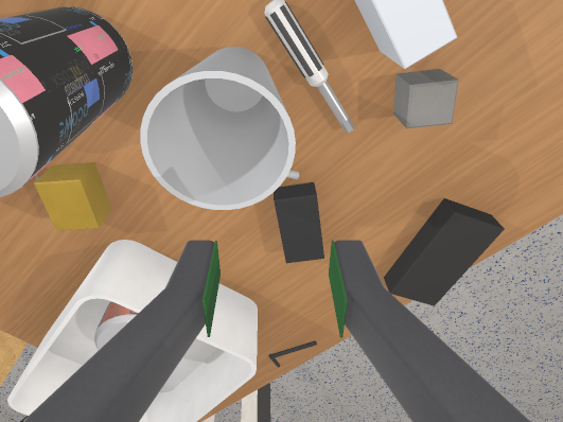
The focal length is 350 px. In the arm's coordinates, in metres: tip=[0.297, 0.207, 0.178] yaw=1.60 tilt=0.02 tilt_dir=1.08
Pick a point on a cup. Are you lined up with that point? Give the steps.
Cup: pixel (220, 133)
Spot straight below the gripper: (269, 120)
Error right in the picture ≈ -0.032 m
Error up in the picture ≈ -0.013 m
Picture right, in the arm's axes = (cos(yaw), sin(yaw)) = (cos(1.60), sin(1.60)) = (-0.029, 1.000)
Picture up, in the arm's axes = (-sin(yaw), cos(yaw)) = (-1.000, -0.029)
Move = error right × picture right + error up × picture up = -0.032 × (-0.029, 1.000) + (-0.013) × (-1.000, -0.029) = (0.014, -0.032) m
New position = tip + move = (0.297, 0.207) + (0.014, -0.032) = (0.311, 0.175) m
Distance to move = √(0.014² + (-0.032)²) = 0.035 m
Lined up (within 0.02 m)? 0.035 ≥ 0.02, so no
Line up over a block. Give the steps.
Block: pixel (425, 98)
Spot straight below the gripper: (269, 120)
Error right in the picture ≈ 0.098 m
Error up in the picture ≈ 0.006 m
Picture right, in the arm's axes = (cos(yaw), sin(yaw)) = (cos(1.60), sin(1.60)) = (-0.029, 1.000)
Picture up, in the arm's axes = (-sin(yaw), cos(yaw)) = (-1.000, -0.029)
Move = error right × picture right + error up × picture up = 0.098 × (-0.029, 1.000) + 0.006 × (-1.000, -0.029) = (-0.009, 0.098) m
New position = tip + move = (0.297, 0.207) + (-0.009, 0.098) = (0.288, 0.305) m
Distance to move = √((-0.009)² + 0.098²) = 0.098 m
Already lined up (within 0.02 m)? 0.098 ≥ 0.02, so no
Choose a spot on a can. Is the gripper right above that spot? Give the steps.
Can: pixel (37, 91)
Spot straight below the gripper: (269, 120)
Error right in the picture ≈ -0.093 m
Error up in the picture ≈ 0.037 m
Picture right, in the arm's axes = (cos(yaw), sin(yaw)) = (cos(1.60), sin(1.60)) = (-0.029, 1.000)
Picture up, in the arm's axes = (-sin(yaw), cos(yaw)) = (-1.000, -0.029)
Move = error right × picture right + error up × picture up = -0.093 × (-0.029, 1.000) + 0.037 × (-1.000, -0.029) = (-0.034, -0.094) m
New position = tip + move = (0.297, 0.207) + (-0.034, -0.094) = (0.263, 0.113) m
Distance to move = √((-0.034)² + (-0.094)²) = 0.100 m
Lined up (within 0.02 m)? 0.100 ≥ 0.02, so no
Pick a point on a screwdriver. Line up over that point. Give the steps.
Screwdriver: pixel (304, 55)
Spot straight below the gripper: (269, 120)
Error right in the picture ≈ 0.023 m
Error up in the picture ≈ 0.030 m
Picture right, in the arm's axes = (cos(yaw), sin(yaw)) = (cos(1.60), sin(1.60)) = (-0.029, 1.000)
Picture up, in the arm's axes = (-sin(yaw), cos(yaw)) = (-1.000, -0.029)
Move = error right × picture right + error up × picture up = 0.023 × (-0.029, 1.000) + 0.030 × (-1.000, -0.029) = (-0.031, 0.022) m
New position = tip + move = (0.297, 0.207) + (-0.031, 0.022) = (0.266, 0.229) m
Distance to move = √((-0.031)² + 0.022²) = 0.038 m
Already lined up (within 0.02 m)? 0.038 ≥ 0.02, so no
